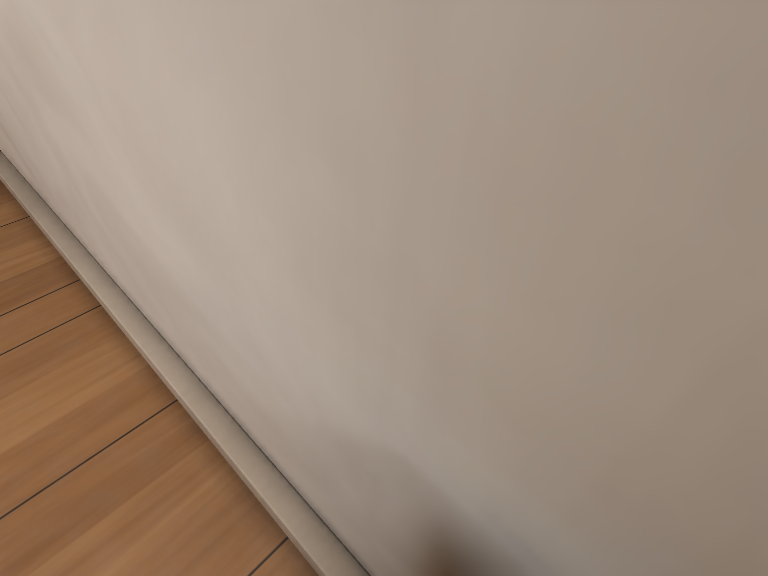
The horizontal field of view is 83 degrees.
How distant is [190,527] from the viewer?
2.588 ft

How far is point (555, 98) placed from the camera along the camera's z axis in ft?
0.42

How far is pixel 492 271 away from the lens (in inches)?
7.13

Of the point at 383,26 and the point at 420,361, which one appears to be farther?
the point at 420,361

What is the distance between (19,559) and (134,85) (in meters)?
0.84

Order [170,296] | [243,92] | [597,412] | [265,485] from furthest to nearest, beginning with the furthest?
1. [265,485]
2. [170,296]
3. [243,92]
4. [597,412]

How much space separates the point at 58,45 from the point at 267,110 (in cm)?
36.7

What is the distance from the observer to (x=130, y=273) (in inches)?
33.74

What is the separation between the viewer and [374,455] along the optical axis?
1.298 ft

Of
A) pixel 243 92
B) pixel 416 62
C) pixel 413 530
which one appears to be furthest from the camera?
pixel 413 530

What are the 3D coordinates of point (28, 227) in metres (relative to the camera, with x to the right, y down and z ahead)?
(-1.088, -0.185, 1.338)

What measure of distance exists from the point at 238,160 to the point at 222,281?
7.65 inches

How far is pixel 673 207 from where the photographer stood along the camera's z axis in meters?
0.12

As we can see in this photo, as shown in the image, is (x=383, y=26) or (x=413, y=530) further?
(x=413, y=530)

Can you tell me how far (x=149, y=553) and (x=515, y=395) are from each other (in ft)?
2.71

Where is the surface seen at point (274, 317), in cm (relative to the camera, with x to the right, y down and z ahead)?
(-10.0, 2.7, 39.8)

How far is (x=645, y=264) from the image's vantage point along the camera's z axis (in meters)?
0.14

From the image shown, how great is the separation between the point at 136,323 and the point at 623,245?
42.66 inches

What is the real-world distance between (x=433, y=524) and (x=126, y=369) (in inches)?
35.31

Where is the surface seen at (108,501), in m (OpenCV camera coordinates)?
(-0.511, 0.396, 0.811)

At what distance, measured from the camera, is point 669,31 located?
10.3 centimetres

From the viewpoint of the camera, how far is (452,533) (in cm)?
35.8
